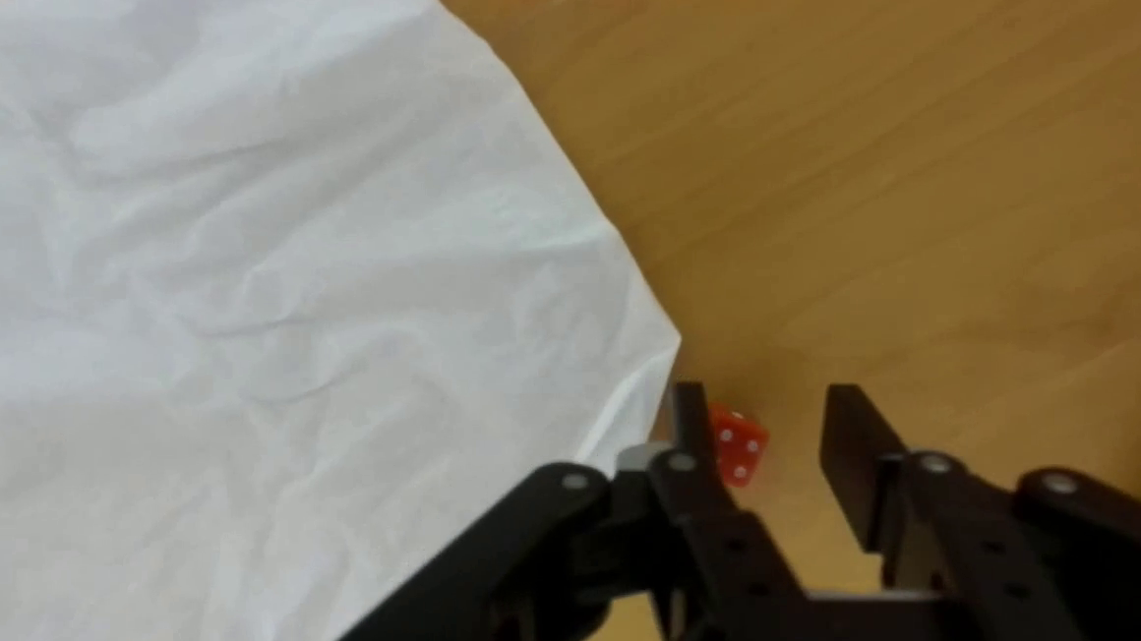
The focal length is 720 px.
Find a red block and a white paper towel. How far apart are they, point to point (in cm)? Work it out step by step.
Red block: pixel (740, 448), depth ≈ 18.2 cm
White paper towel: pixel (343, 294), depth ≈ 18.0 cm
Difference in the image plane ≈ 10.6 cm
Depth difference = 18.2 - 18.0 = 0.2 cm
Straight-line distance = sqrt(difference in the image plane^2 + depth difference^2) = sqrt(10.6^2 + 0.2^2) = 10.6 cm
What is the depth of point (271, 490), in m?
0.186
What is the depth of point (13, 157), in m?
0.172
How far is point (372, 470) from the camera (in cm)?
18.5
